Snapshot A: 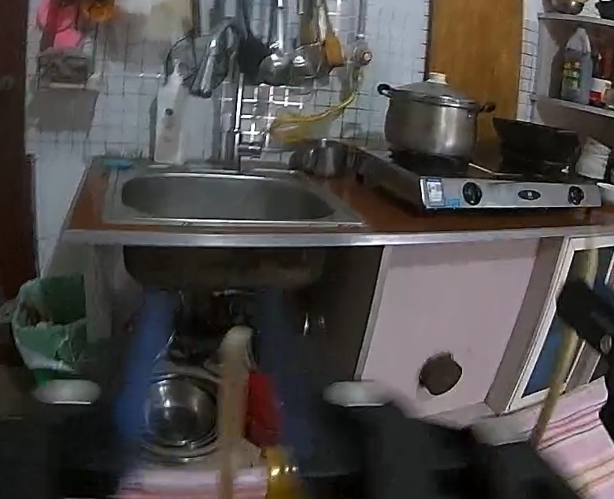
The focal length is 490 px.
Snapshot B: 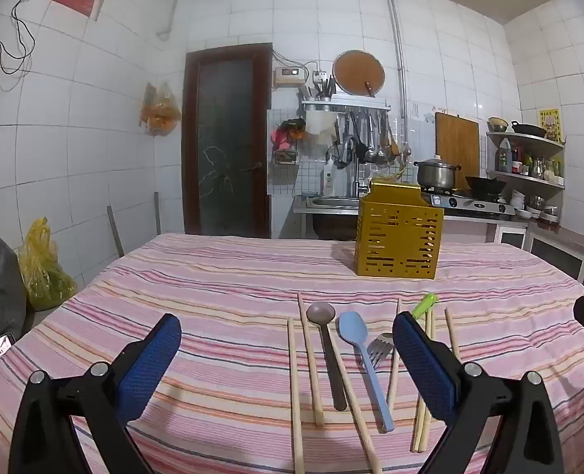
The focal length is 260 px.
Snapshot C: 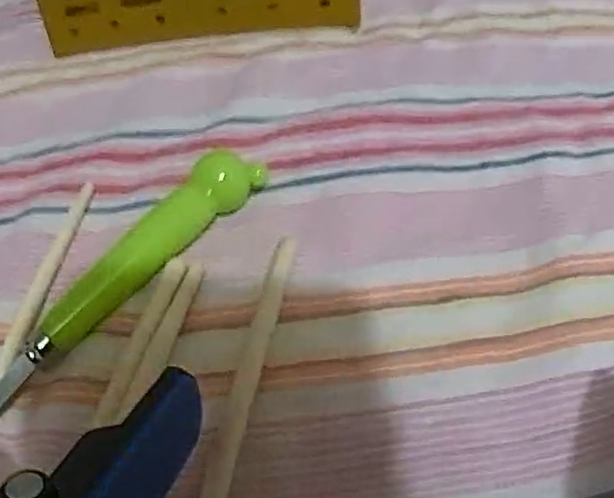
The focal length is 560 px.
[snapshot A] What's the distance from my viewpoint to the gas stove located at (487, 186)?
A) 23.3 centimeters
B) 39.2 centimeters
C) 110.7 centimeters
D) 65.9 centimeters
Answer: C
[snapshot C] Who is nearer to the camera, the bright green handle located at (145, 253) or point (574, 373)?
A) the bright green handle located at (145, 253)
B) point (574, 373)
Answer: B
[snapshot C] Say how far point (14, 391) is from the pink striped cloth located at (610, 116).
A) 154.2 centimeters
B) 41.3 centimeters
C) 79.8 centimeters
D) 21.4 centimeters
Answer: D
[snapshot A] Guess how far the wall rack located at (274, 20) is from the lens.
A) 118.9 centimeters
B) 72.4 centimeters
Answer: A
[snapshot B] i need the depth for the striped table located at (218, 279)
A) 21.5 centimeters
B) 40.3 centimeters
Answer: B
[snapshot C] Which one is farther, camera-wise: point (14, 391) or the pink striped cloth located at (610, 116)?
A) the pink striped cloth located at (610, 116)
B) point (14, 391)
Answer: A
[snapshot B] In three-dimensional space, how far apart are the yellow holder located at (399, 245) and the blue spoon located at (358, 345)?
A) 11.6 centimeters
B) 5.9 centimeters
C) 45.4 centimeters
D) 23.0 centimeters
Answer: D
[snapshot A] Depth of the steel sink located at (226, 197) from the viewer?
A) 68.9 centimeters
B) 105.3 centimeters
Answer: B
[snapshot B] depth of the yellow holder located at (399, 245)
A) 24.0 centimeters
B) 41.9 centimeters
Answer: B
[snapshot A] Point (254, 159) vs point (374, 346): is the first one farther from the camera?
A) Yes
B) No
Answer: A
